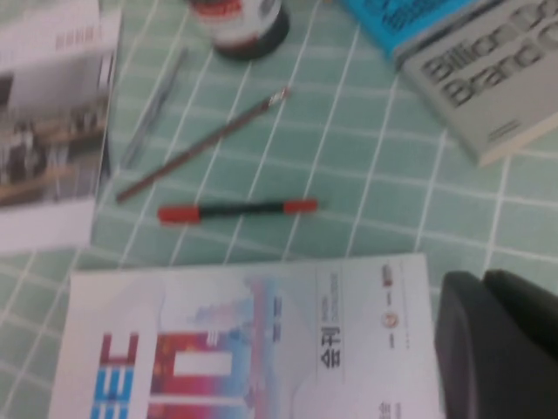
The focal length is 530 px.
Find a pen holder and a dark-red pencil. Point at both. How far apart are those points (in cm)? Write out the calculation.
Pen holder: pixel (248, 26), depth ≈ 49.2 cm
Dark-red pencil: pixel (201, 144), depth ≈ 50.5 cm
Gap in the image plane ≈ 11.7 cm
Depth gap = 50.5 - 49.2 = 1.3 cm
Distance = √(gap in the image plane² + depth gap²) = √(11.7² + 1.3²) = 11.8 cm
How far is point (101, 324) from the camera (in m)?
0.443
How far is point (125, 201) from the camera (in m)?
0.506
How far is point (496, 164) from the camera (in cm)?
40.7
